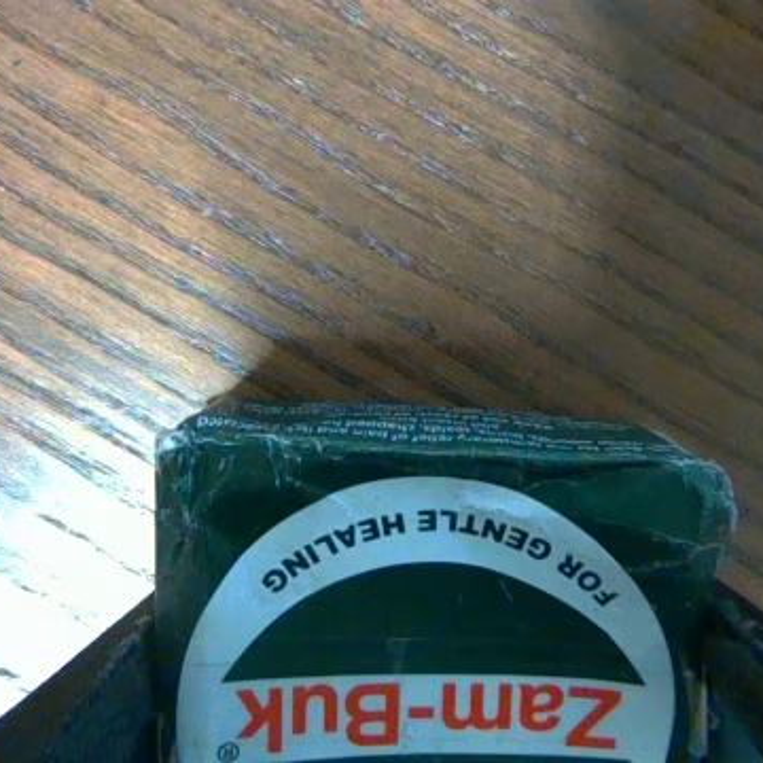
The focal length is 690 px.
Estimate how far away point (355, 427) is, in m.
0.077
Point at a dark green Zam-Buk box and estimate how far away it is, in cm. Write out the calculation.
Pixel: (437, 564)
Endpoints: (157, 582), (713, 582)
Span in pixels = 713 - 157 = 556 px
Physical span ≈ 5.8 cm
Depth = focal length · physical span / span in pixels = 690 · 5.8 / 556 = 7.2 cm
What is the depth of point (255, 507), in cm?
6.8
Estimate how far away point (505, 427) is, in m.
0.083
